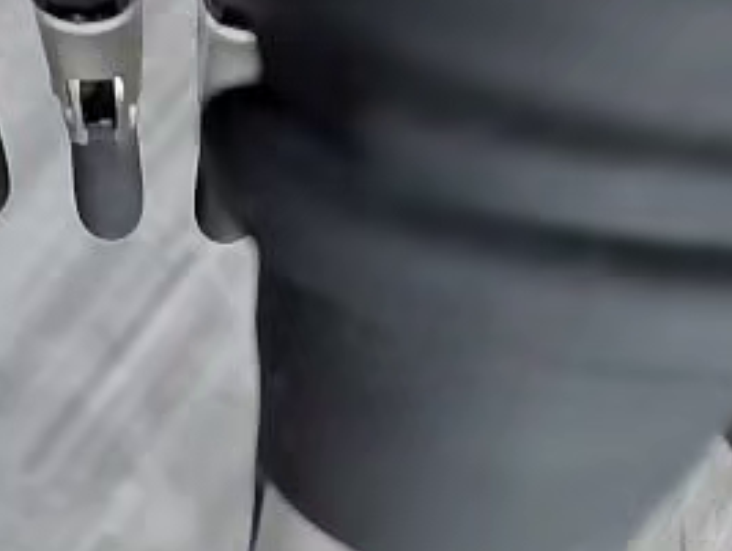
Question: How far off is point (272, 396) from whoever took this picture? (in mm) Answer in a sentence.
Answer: The estimated depth of point (272, 396) from the camera is 78 millimeters.

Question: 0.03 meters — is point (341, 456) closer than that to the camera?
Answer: No.

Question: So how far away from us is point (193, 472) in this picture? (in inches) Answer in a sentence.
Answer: The range from the camera to point (193, 472) is 24.3 inches.

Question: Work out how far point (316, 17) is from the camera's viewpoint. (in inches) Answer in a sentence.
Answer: Along the camera's viewing axis, point (316, 17) is 2.3 inches out.

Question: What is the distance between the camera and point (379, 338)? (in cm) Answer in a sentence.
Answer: Along the camera's viewing axis, point (379, 338) is 6.5 centimeters out.

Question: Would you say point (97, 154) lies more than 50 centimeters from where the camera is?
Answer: No.

